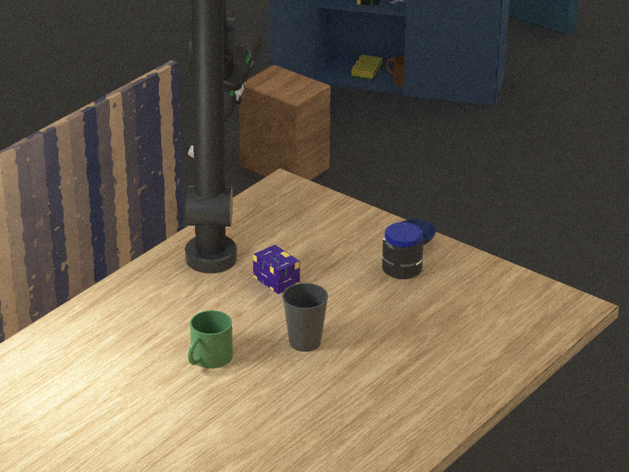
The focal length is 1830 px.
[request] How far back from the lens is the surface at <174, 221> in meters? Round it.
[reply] 4.5 m
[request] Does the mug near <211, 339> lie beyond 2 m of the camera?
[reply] yes
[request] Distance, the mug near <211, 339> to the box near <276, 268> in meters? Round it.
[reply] 0.3 m
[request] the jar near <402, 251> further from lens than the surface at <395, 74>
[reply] no
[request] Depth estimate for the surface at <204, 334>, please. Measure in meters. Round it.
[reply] 3.5 m
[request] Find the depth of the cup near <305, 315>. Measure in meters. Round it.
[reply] 3.5 m
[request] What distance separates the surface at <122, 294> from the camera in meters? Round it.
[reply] 3.8 m
